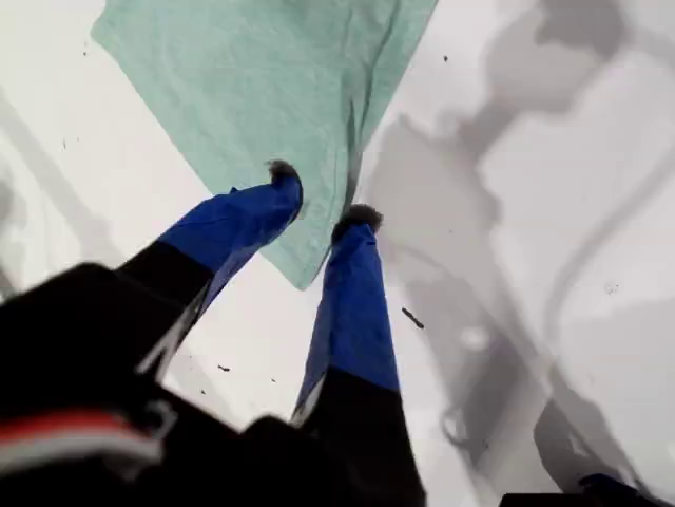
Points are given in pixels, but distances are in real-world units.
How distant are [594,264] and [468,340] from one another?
74mm

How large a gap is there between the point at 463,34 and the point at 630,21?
7.2 centimetres

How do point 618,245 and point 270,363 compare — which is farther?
point 270,363

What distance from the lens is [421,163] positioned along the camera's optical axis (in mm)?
280

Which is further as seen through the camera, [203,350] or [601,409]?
[203,350]

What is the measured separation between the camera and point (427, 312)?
0.288 meters

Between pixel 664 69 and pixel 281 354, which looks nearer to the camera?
pixel 664 69

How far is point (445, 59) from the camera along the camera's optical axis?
267mm

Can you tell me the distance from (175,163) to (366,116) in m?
0.159

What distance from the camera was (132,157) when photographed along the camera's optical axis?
397 millimetres

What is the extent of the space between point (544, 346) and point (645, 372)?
1.71 inches

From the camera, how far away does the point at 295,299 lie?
13.07 inches

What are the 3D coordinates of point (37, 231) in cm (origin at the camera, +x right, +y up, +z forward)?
(-26.9, 2.0, 47.2)

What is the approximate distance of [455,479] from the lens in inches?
11.47

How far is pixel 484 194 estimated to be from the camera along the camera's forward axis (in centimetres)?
26.4

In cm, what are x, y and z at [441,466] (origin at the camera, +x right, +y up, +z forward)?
(6.0, -12.0, 29.4)

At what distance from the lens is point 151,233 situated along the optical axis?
15.61 inches

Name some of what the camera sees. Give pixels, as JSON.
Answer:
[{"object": "t-shirt", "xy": [263, 86]}]
